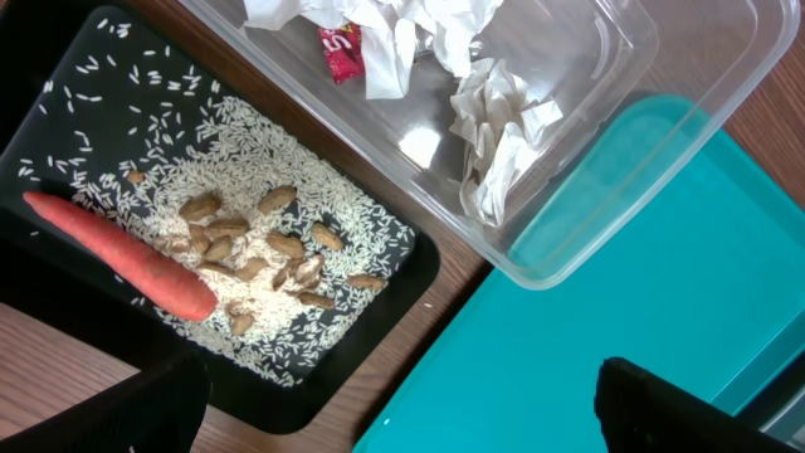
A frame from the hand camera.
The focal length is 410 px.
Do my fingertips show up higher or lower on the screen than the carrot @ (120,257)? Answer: In the frame, the fingertips appear lower than the carrot @ (120,257).
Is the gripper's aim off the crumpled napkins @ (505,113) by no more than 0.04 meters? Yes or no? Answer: no
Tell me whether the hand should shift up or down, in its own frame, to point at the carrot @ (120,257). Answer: For pointing at the carrot @ (120,257), the required vertical shift in the tool frame is down.
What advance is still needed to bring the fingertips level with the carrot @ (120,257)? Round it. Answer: 15 centimeters more.
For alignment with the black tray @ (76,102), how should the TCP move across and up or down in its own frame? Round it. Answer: In the gripper's own frame, pointing the fingers straight at the black tray @ (76,102) calls for a shift of 20 centimeters to the left and 3 centimeters up.
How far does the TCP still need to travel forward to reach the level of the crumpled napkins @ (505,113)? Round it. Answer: 17 centimeters along the approach axis.
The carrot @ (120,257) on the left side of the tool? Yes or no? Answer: yes
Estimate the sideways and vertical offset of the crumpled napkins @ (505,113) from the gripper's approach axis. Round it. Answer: Go 6 centimeters to the right and 3 centimeters up.
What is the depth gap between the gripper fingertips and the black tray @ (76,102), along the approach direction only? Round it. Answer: The black tray @ (76,102) is 18 centimeters ahead.
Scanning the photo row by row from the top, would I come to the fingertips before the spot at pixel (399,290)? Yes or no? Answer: No.
